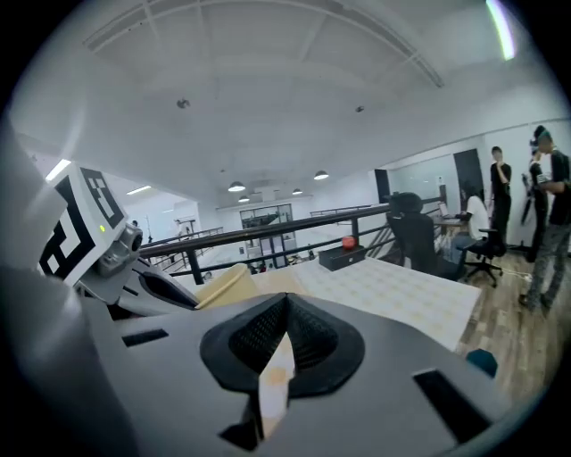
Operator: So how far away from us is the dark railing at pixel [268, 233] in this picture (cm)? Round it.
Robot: 100 centimeters
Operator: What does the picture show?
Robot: A fisheye view from a gripper shows a white indoor space with a pale table, dark railings, office chairs and a few people on the right.
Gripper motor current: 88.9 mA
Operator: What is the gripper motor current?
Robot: The gripper motor current is 88.9 mA.
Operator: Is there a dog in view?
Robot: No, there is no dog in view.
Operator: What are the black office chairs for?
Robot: Sitting on.
